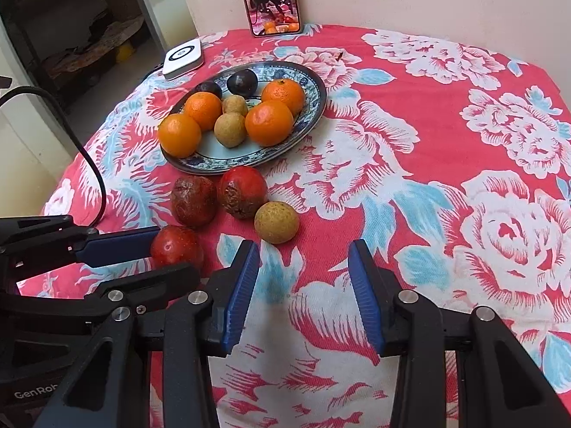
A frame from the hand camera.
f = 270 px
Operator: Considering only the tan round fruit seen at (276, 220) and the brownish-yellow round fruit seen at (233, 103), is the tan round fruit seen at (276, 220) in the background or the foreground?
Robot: the foreground
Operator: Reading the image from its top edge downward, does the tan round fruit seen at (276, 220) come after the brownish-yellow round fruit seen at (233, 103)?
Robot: yes
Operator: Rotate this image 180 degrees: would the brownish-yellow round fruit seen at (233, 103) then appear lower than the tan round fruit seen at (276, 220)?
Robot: yes
